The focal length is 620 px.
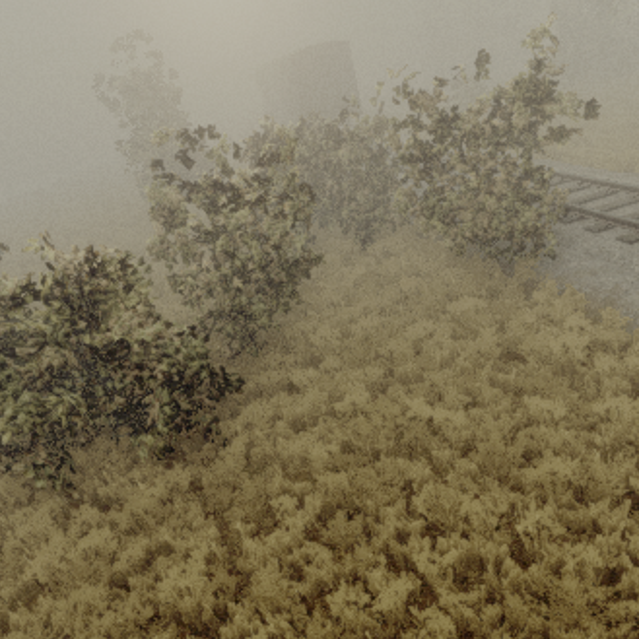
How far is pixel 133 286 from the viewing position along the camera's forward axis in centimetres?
904

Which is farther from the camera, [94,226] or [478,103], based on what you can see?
[94,226]

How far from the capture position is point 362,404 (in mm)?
9177

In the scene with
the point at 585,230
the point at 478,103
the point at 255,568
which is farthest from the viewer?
the point at 585,230

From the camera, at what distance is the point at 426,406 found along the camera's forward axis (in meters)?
8.50

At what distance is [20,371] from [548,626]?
7.19 m

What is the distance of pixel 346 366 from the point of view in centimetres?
1076

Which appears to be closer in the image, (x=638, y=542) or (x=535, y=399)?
(x=638, y=542)

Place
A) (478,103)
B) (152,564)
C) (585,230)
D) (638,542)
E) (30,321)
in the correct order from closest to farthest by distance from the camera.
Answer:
(638,542) → (152,564) → (30,321) → (478,103) → (585,230)

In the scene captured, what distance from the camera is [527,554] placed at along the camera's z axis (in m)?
6.25

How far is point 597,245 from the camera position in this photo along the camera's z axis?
1228 cm

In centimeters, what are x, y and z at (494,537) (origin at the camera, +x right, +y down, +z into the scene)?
(184, 230, 632)

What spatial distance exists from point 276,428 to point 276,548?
2554 millimetres

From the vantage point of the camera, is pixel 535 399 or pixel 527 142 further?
pixel 527 142

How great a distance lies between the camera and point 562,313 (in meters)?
10.3

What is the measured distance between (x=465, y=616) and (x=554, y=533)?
54.6 inches

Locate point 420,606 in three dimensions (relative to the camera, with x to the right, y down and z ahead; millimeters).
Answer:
(1029, 2934, 6047)

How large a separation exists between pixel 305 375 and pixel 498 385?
315cm

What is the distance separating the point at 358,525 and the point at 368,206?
11061 millimetres

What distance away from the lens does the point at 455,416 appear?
8.12 meters

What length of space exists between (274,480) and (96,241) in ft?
68.9
